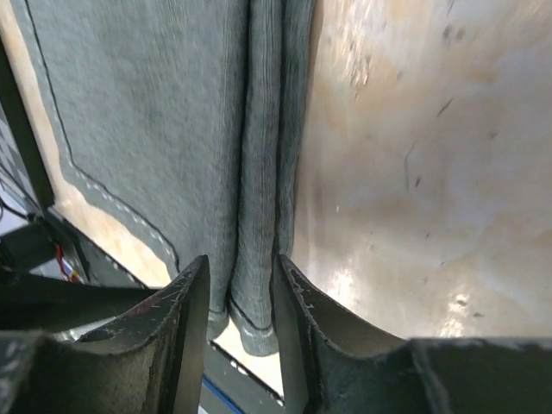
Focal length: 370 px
The spot at (x=352, y=125) has a depth from the camera of 12.3 cm.
The range from the camera to the spot at (x=158, y=308) is 8.8 cm.
The distance from the spot at (x=97, y=203) to the spot at (x=352, y=125) is 28.1 cm.
